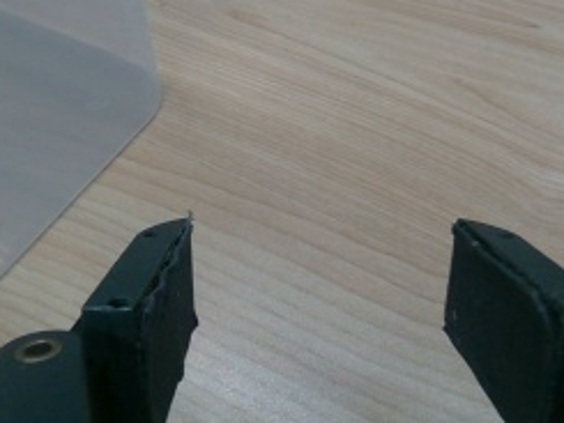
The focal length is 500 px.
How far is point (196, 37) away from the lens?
0.24 meters

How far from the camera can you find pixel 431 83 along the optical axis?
0.736 feet

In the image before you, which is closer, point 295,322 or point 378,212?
point 295,322

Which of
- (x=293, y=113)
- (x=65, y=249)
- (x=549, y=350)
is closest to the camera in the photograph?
(x=549, y=350)

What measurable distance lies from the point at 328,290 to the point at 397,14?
15.9 cm

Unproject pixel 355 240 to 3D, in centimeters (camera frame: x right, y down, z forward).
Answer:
(2.6, 1.0, 17.7)

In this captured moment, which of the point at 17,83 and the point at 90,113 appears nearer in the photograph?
the point at 17,83

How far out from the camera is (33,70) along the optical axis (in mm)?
151

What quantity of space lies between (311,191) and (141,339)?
128 millimetres

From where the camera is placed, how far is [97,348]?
6.8 centimetres

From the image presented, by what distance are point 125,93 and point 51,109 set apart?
1.39 inches

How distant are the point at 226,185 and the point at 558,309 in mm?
138

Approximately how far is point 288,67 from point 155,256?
16.6 cm

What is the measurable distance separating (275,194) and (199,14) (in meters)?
0.12

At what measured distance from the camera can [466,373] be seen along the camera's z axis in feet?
0.49

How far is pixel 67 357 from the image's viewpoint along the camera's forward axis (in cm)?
6.4

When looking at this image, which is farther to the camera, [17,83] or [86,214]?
[86,214]

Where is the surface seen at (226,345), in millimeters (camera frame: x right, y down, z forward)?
(-17, 42, 156)

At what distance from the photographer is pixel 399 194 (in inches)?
7.45

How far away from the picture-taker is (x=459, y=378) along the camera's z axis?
0.15m

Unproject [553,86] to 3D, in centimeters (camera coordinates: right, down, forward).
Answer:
(12.0, -5.6, 22.3)

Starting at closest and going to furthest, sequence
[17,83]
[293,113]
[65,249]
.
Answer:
[17,83] < [65,249] < [293,113]

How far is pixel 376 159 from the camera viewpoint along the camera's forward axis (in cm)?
19.9
